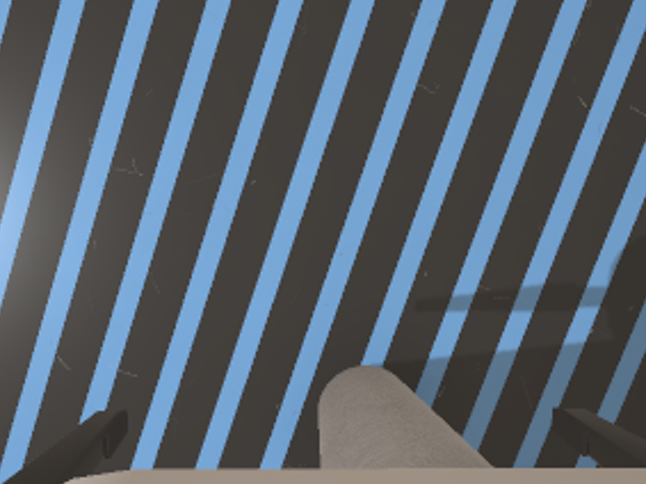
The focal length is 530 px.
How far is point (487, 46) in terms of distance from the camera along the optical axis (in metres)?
0.25

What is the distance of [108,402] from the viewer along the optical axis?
0.24 meters

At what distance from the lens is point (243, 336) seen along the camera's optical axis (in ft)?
0.81

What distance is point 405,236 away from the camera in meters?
0.25

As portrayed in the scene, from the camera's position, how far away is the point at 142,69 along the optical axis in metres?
0.23

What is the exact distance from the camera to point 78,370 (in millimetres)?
238

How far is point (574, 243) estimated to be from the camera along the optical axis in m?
0.26

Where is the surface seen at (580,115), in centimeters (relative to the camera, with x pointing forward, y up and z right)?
(25.4, 5.7, 11.7)

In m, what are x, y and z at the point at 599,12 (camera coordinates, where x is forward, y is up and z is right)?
(0.250, 0.102, 0.122)

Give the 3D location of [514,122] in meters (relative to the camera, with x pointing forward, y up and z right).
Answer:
(0.251, 0.054, 0.086)

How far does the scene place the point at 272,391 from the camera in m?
0.25

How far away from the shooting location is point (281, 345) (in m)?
0.25
